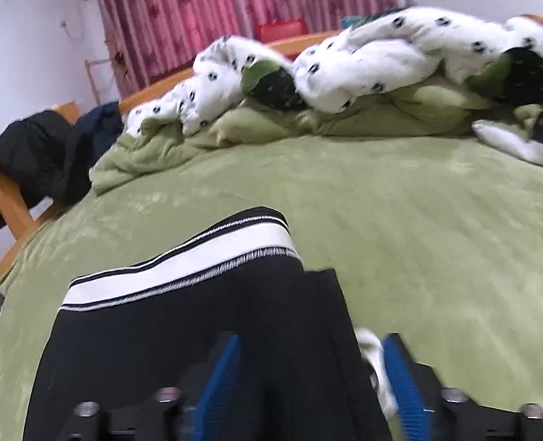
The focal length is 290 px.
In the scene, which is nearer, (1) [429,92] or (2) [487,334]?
(2) [487,334]

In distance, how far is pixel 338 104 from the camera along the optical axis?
561 mm

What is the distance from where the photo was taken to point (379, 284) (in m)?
0.25

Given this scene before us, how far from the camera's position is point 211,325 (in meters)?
0.20

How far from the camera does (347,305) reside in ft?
0.79

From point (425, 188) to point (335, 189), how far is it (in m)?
0.13

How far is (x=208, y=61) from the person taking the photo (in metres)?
0.71

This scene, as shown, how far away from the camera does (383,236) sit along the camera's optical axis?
30.4cm

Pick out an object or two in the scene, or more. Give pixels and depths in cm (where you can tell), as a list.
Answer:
- small white cloth (376, 358)
- rumpled white spotted quilt (399, 66): 46.5 cm

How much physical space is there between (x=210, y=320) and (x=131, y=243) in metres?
0.34

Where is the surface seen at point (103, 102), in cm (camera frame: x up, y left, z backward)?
(111.3, 153.8, -214.9)

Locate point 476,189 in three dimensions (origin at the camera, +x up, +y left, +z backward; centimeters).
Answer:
(5.3, -28.0, -32.9)

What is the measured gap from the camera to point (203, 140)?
756 mm

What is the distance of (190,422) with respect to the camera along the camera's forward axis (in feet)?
0.21

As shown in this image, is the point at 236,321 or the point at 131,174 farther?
the point at 131,174

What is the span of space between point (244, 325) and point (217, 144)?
0.63 m

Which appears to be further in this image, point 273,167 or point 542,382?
point 273,167

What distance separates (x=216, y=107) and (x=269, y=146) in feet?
0.62
